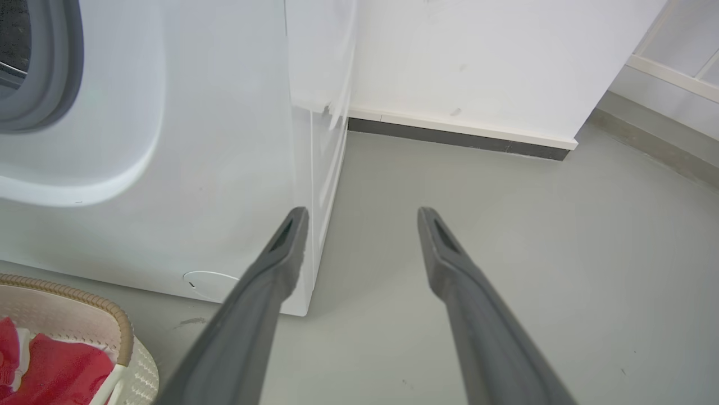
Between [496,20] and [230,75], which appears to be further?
[496,20]

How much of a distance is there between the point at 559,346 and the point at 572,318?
7.0cm

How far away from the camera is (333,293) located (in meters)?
0.50

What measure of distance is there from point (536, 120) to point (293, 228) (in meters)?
0.89

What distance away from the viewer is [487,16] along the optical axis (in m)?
0.62

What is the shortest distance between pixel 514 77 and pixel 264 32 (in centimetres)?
74.9

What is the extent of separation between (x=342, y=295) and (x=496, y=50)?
66.8cm

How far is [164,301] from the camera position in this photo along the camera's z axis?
17.57 inches

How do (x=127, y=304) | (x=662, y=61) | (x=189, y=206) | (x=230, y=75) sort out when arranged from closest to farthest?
(x=230, y=75) < (x=189, y=206) < (x=127, y=304) < (x=662, y=61)

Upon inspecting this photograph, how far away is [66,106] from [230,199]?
0.497ft

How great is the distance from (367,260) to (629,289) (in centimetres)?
55.1

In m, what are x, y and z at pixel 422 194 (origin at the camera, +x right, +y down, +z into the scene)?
(0.161, -0.013, 0.701)

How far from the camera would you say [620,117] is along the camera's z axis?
100.9 centimetres

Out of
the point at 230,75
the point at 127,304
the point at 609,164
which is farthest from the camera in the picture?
the point at 609,164

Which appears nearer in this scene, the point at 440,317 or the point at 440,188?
the point at 440,317

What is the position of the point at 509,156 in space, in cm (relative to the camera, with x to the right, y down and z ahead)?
(46.4, -13.3, 84.8)

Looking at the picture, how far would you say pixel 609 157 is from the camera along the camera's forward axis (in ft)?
2.96

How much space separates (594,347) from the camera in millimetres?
465

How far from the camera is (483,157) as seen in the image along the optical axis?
833 millimetres

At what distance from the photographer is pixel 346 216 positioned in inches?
24.88

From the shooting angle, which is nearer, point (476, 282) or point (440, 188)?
point (476, 282)

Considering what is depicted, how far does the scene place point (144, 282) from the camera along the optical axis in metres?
0.41

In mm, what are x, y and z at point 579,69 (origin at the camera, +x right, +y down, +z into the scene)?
(547, -323, 666)
